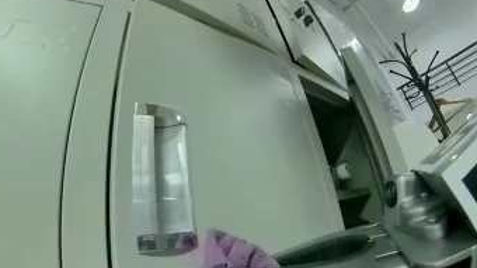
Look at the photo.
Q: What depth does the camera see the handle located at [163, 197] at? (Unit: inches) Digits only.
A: 5.5
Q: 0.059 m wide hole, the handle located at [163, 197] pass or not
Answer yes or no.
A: Yes.
